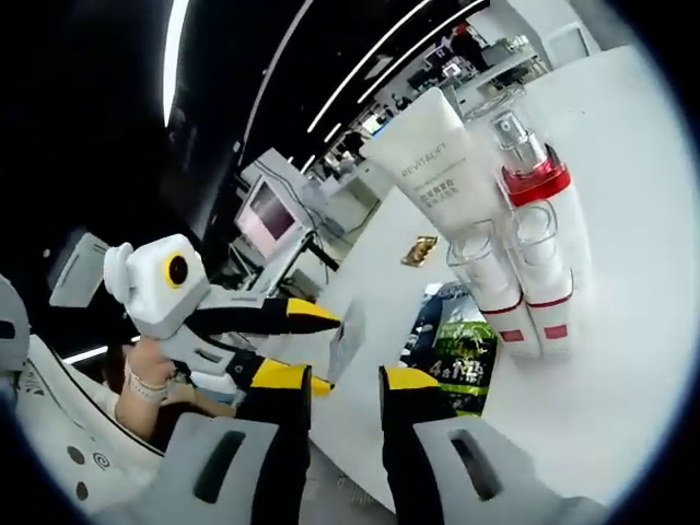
Between the surface at x=353, y=128 and the white tube at pixel x=436, y=163, how far is it? A rough figure will do. Say it as you would aloud.
Answer: Five hundred thirty-six centimetres
What depth does the camera see the white tube at pixel x=436, y=163 at? A rough figure will do. Say it as you would aloud.
Answer: Eleven centimetres
If you stretched a string from the surface at x=541, y=290 straight to the surface at x=371, y=178, how long would it be? A rough figure will do. Say it as you would aloud.
Answer: Three hundred six centimetres
What's the distance to the surface at x=188, y=304 from the camera position? A rough figure will do. Say it as you would aloud.
Answer: Sixteen centimetres
